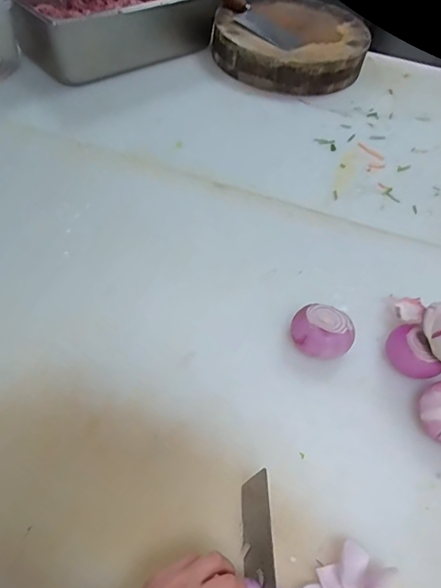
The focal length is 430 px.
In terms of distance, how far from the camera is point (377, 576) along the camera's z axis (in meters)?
0.449

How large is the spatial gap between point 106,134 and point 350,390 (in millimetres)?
716

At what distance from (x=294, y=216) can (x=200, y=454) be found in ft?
1.569

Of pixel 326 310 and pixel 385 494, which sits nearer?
pixel 385 494

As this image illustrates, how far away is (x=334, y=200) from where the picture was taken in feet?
2.914

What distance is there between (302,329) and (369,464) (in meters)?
0.200

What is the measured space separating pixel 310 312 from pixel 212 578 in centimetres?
37.7

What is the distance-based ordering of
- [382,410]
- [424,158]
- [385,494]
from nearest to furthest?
[385,494], [382,410], [424,158]

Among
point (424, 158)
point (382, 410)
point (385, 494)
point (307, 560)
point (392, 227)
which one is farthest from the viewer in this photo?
point (424, 158)

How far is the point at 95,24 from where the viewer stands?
0.951 metres

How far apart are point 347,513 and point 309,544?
0.224ft

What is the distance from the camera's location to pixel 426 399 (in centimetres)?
58.1

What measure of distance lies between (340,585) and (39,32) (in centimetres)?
127.4

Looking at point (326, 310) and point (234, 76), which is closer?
point (326, 310)

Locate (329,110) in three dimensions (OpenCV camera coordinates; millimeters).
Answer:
(261, -437, 1100)

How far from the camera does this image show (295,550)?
1.546 feet

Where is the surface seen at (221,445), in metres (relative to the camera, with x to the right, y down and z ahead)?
(0.000, 0.197, 0.539)

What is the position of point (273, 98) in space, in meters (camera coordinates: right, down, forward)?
(0.124, -0.468, 1.096)

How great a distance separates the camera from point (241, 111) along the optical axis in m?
1.018

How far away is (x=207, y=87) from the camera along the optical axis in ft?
3.498

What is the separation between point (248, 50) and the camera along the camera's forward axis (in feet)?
3.592

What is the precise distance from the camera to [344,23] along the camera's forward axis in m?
1.229
